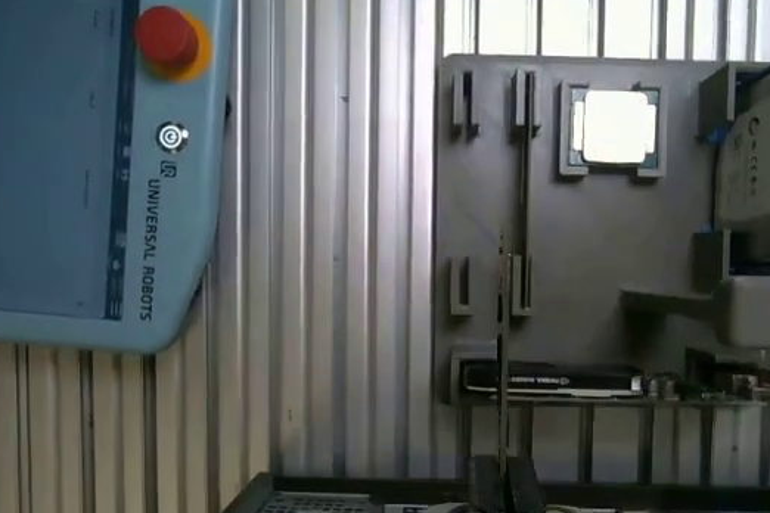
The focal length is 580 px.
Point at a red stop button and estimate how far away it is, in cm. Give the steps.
Position in the image: (164, 34)
Opposite edges: (166, 6), (166, 67)
Size in the image = 67 - 6 = 61 px
Physical size: about 3.0 cm
Depth = focal length * physical size / size in the image = 580 * 3.0 / 61 = 28.5 cm
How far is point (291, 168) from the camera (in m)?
0.362
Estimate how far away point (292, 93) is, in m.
0.361
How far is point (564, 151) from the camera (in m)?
0.347
